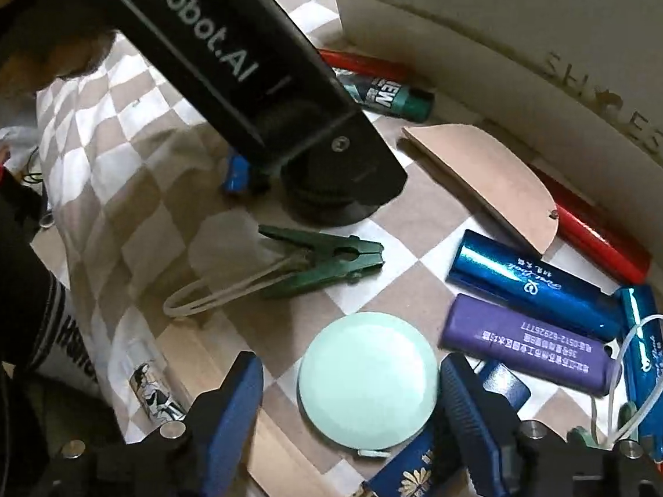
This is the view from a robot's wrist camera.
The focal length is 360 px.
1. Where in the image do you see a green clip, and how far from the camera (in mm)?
320,263, 138 millimeters
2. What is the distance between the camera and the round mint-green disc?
114 millimeters.
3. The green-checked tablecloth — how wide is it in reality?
This image doesn't seem to have a green-checked tablecloth in it.
